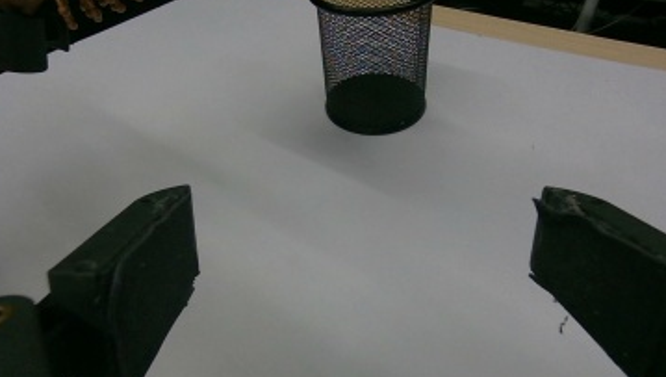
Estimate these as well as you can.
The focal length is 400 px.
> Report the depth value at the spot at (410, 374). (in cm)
Approx. 18.6 centimeters
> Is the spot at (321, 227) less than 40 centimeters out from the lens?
Yes
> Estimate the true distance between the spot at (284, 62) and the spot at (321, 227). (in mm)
Approx. 217 millimeters
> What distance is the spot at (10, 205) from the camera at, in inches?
Approx. 11.2 inches
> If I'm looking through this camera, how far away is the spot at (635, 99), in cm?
Approx. 31.5 centimeters
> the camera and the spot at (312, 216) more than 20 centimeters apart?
Yes
